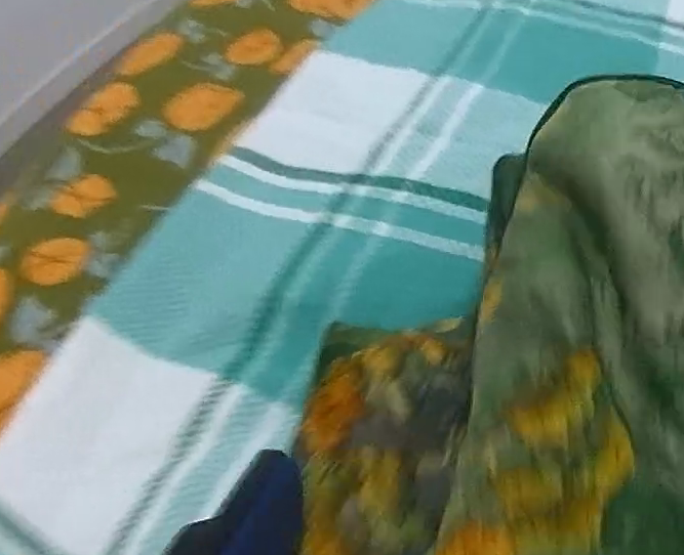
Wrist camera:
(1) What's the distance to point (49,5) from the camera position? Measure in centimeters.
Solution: 146.4 centimeters.
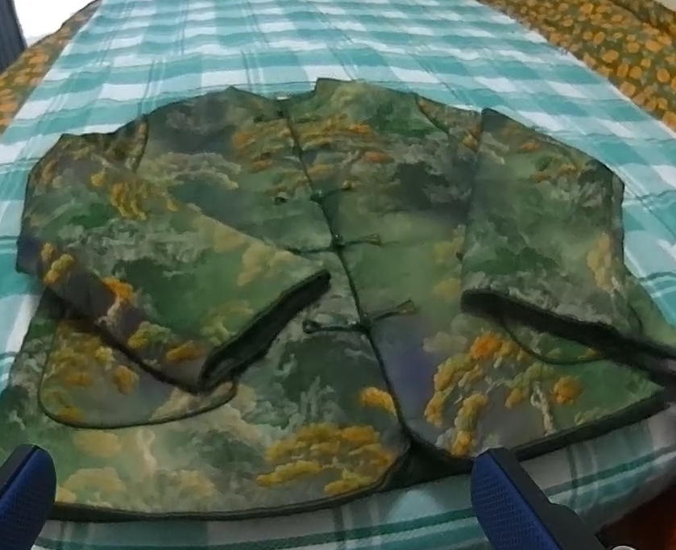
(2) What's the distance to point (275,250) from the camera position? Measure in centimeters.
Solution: 37.8 centimeters.
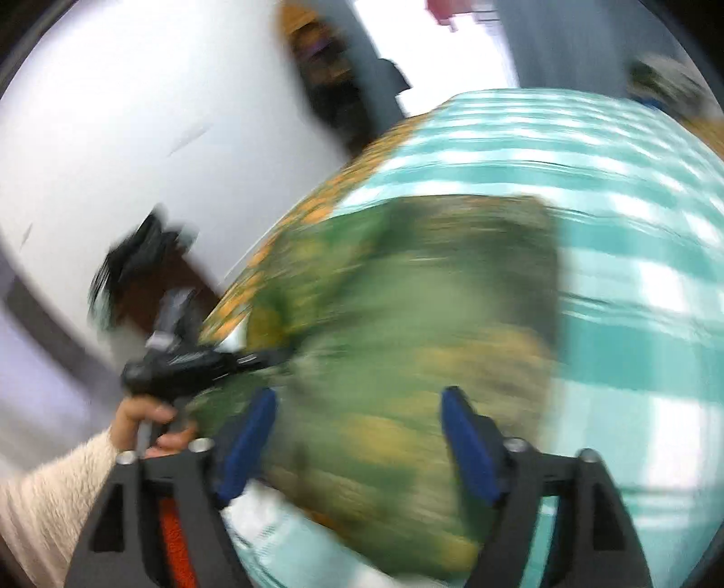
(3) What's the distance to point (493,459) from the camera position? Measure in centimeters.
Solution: 6.8 centimeters.
